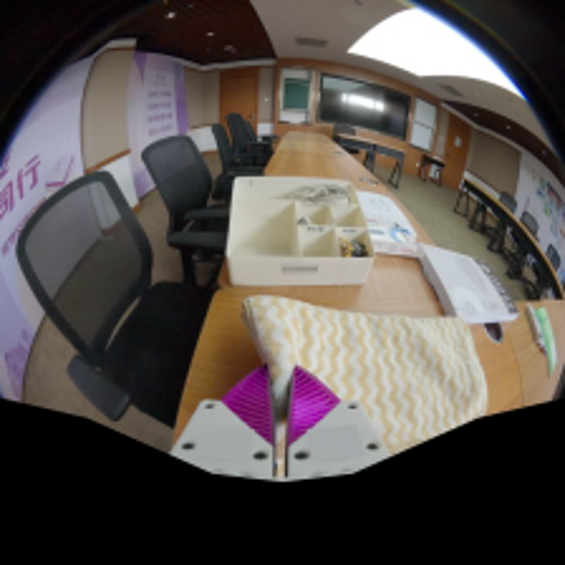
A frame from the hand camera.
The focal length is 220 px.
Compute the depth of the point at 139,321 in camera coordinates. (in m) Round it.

0.63

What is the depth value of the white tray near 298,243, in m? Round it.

0.31

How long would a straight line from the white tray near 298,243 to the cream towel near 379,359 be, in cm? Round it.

19

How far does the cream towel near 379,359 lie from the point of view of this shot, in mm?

211

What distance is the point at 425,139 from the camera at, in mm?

3878

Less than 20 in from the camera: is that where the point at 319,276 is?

yes

